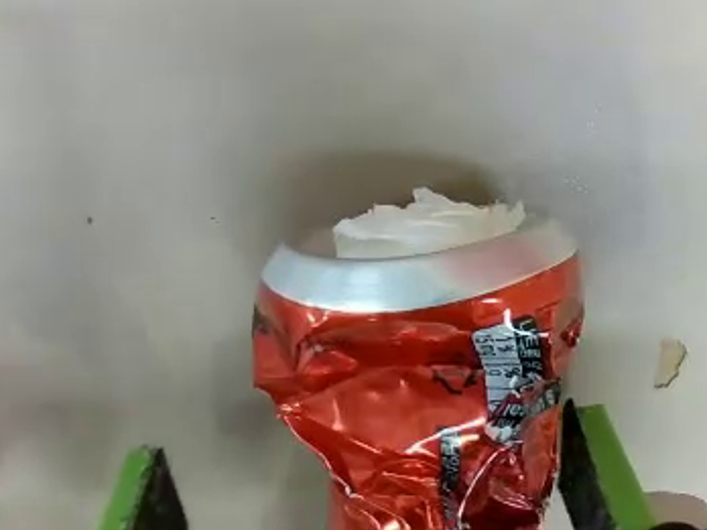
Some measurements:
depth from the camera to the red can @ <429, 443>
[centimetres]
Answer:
approx. 11.8 centimetres
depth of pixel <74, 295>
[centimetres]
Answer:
approx. 15.6 centimetres
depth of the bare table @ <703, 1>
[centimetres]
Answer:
approx. 13.6 centimetres
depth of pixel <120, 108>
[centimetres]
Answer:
approx. 14.3 centimetres
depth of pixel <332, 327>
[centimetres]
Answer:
approx. 11.3 centimetres
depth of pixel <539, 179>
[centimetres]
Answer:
approx. 14.7 centimetres
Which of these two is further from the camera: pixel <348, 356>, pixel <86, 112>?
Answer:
pixel <86, 112>
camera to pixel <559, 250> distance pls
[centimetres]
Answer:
approx. 11.1 centimetres
